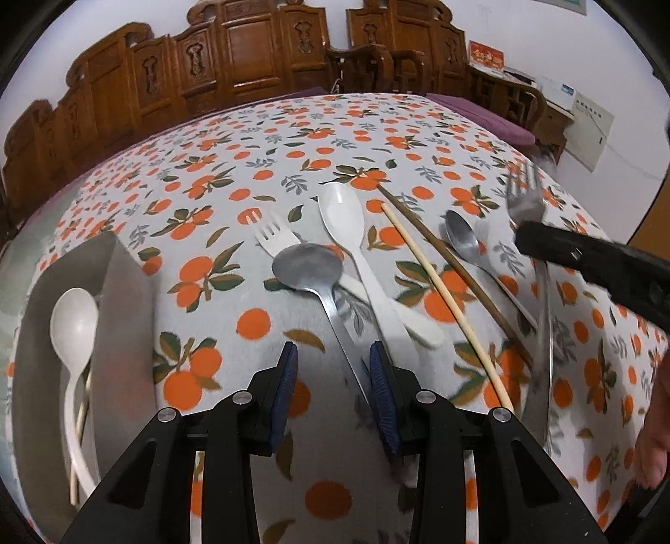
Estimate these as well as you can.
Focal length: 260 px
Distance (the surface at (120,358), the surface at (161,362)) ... 1.4 in
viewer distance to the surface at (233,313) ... 5.9 in
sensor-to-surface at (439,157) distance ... 10.7 in
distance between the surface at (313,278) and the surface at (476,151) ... 12.8 in
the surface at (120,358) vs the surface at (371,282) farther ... The surface at (371,282)
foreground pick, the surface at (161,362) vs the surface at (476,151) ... The surface at (161,362)
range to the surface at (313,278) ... 6.2 in
